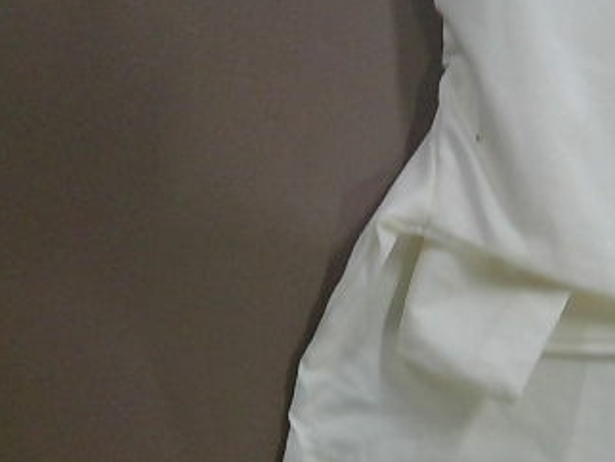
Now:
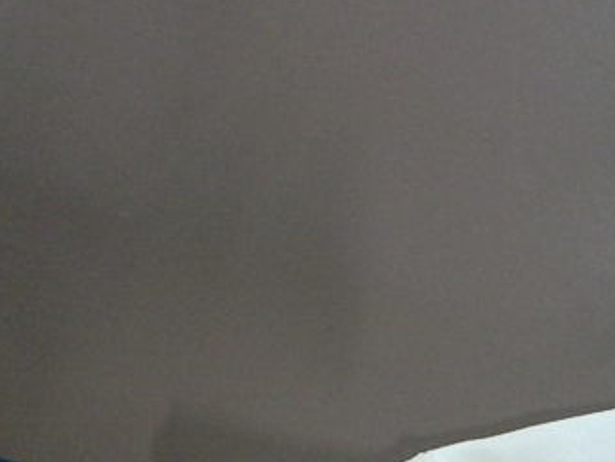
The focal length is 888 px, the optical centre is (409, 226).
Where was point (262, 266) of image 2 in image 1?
out of view
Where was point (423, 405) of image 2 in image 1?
out of view
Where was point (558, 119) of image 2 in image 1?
out of view
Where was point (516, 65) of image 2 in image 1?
out of view
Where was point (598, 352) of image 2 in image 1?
out of view
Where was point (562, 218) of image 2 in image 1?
out of view
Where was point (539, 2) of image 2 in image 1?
out of view
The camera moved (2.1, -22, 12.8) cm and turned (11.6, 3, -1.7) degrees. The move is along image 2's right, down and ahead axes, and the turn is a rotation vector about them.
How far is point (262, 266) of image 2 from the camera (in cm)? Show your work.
In image 1: out of view, so can't triangulate
Depth ≈ 27.0 cm
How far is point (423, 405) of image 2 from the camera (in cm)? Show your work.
In image 1: out of view, so can't triangulate
Depth ≈ 26.9 cm
